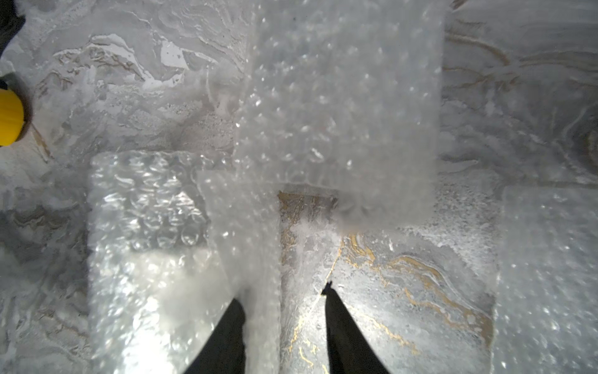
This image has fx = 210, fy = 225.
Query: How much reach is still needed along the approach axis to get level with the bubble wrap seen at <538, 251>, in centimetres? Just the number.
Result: 4.0
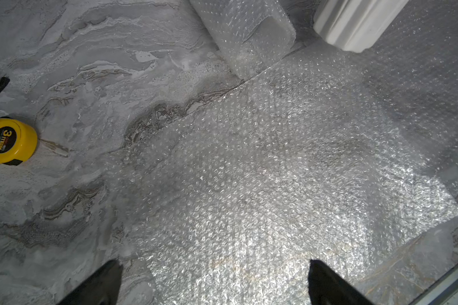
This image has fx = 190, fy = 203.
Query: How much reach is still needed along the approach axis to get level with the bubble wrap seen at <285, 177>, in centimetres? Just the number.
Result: 18.3
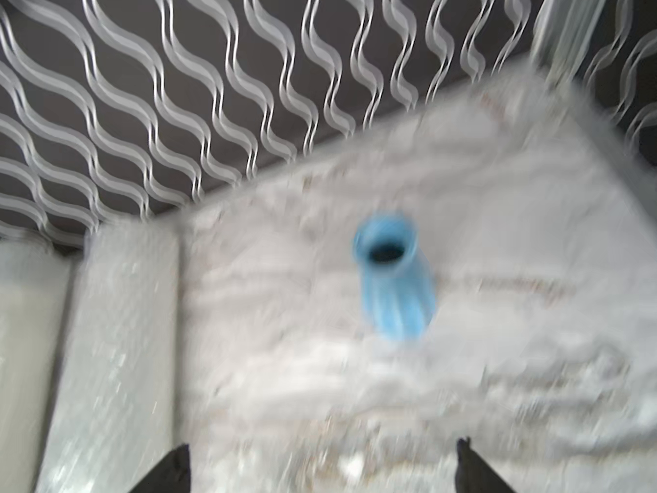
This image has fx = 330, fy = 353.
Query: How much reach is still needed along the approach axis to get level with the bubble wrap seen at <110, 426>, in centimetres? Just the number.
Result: 12.5
